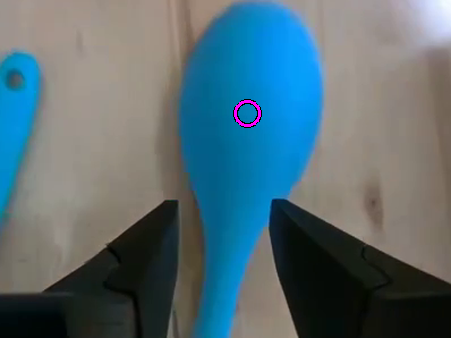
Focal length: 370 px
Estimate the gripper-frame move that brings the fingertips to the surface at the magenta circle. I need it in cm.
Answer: 0.7cm right / 2.4cm up / 3.3cm forward.
